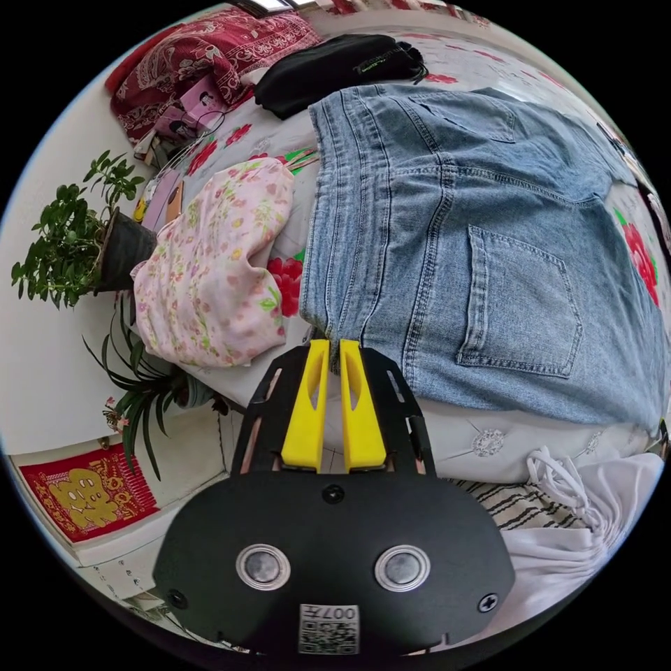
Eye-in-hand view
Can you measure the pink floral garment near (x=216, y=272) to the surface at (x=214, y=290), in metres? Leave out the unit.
0.027
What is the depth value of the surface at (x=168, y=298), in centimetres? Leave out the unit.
31.7
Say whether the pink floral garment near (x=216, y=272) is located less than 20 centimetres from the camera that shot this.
No.
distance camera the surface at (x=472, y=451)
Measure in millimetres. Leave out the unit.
230
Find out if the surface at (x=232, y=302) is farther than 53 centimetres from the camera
No.
